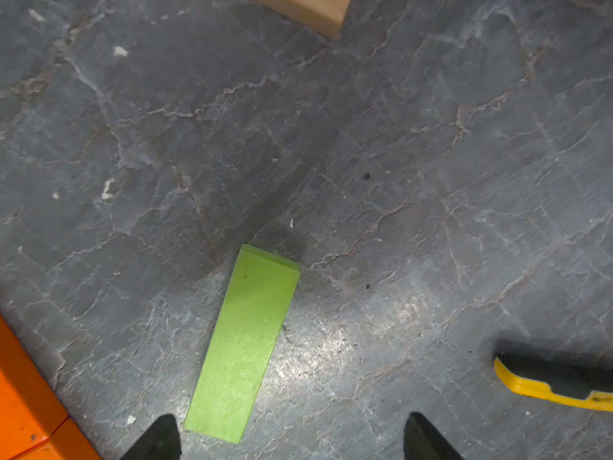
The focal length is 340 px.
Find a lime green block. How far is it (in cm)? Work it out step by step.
Pixel: (266, 275)
Edges: (209, 436), (273, 254)
Span in pixels = √((273 - 209)² + (436 - 254)²) = 193 px
Physical span ≈ 7.7 cm
Depth = focal length × physical span / span in pixels = 340 × 7.7 / 193 = 13.6 cm
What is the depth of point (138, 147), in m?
0.131
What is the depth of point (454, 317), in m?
0.149
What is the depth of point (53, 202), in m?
0.135
